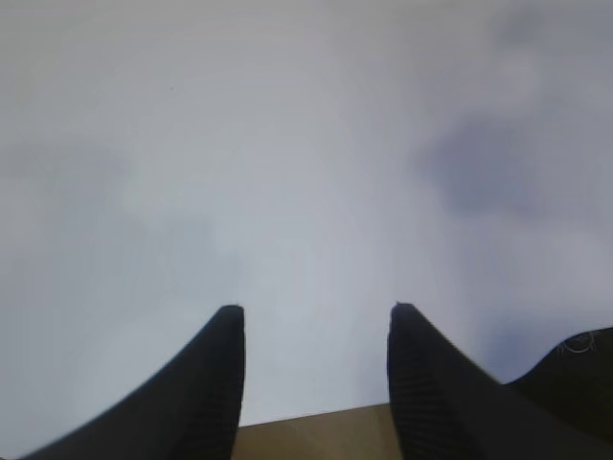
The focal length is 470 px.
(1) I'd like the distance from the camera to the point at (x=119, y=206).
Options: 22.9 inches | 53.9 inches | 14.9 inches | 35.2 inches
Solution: 14.9 inches
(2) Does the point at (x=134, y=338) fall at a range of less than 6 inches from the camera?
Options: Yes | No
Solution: No
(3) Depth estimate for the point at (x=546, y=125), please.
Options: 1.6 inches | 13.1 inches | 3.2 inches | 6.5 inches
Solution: 13.1 inches
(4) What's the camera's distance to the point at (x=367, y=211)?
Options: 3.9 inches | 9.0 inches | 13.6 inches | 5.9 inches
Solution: 13.6 inches
